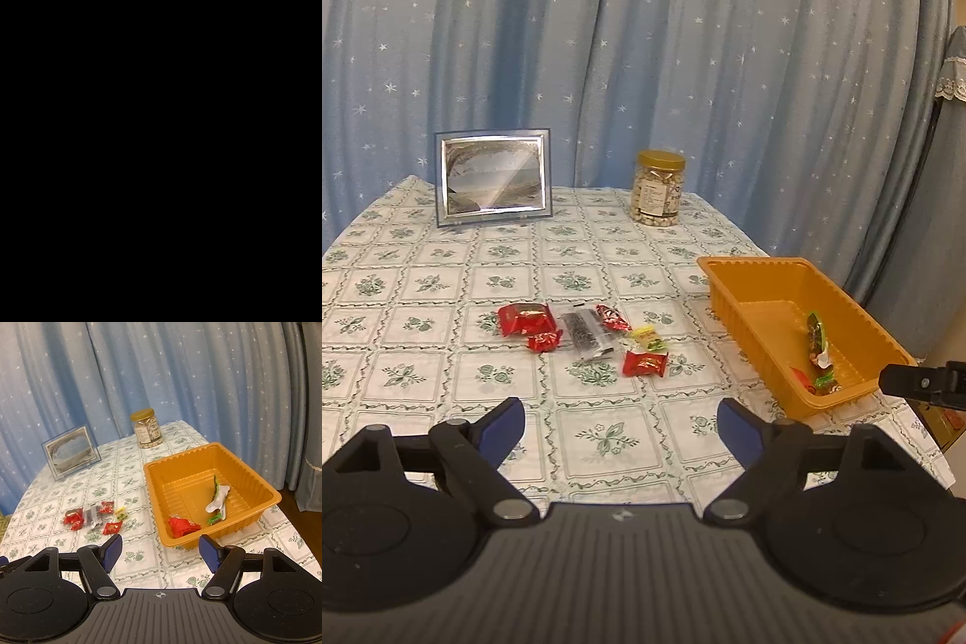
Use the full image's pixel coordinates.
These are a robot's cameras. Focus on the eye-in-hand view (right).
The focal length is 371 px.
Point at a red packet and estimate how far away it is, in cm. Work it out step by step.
Position in the image: (644, 364)
Opposite edges: (622, 364), (666, 366)
Span in pixels = √((666 − 622)² + (366 − 364)²) = 44 px
Real span ≈ 4.6 cm
Distance from the camera = focal length × real span / span in pixels = 371 × 4.6 / 44 = 38.8 cm
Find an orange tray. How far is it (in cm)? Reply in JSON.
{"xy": [736, 278], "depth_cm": 51.9}
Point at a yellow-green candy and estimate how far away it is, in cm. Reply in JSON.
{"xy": [648, 340], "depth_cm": 42.8}
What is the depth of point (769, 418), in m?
0.36
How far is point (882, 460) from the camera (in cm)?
7.1
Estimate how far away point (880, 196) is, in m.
1.12
